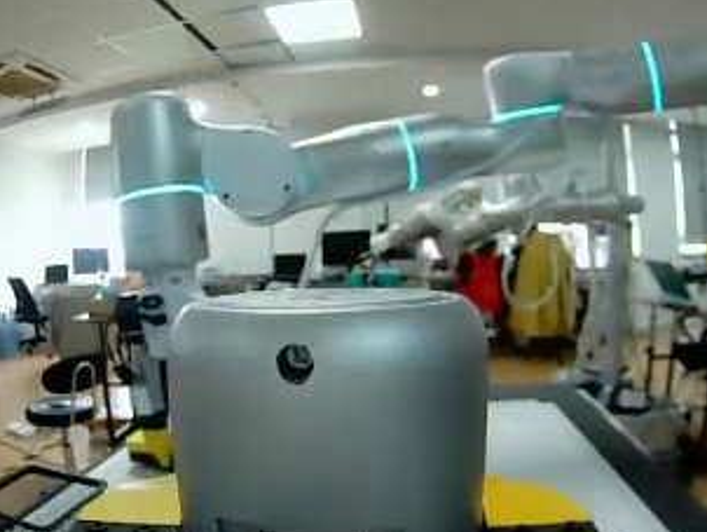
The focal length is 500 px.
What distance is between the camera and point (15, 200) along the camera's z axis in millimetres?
4627

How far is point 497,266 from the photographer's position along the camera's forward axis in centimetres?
394.2

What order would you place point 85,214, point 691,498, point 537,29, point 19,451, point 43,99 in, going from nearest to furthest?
point 691,498
point 19,451
point 537,29
point 43,99
point 85,214

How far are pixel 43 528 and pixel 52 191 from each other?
6125 mm

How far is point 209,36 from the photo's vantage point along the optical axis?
3331 mm

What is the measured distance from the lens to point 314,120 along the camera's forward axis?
16.685 ft

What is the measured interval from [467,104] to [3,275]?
5381mm

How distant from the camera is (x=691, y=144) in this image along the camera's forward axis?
13.147ft

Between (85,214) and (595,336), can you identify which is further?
(85,214)

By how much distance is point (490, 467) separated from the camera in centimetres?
52.2

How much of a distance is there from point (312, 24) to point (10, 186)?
12.787ft

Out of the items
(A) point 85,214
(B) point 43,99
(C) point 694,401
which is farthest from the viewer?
(A) point 85,214

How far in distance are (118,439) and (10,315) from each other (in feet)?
10.99

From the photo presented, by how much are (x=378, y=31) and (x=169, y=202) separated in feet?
11.33

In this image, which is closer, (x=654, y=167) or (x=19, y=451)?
(x=19, y=451)

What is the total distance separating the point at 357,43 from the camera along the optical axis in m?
3.66

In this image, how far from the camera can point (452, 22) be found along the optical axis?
10.728 feet

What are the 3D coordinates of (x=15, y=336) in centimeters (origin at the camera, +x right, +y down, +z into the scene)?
(-357.4, 74.8, 433.7)

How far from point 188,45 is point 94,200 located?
2.51 meters

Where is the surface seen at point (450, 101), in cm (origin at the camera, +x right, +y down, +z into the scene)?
(101.1, -169.8, 488.9)

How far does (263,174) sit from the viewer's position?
57.8cm

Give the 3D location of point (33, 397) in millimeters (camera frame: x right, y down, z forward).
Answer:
(-2390, 987, 3072)

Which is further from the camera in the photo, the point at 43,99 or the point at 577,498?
the point at 43,99
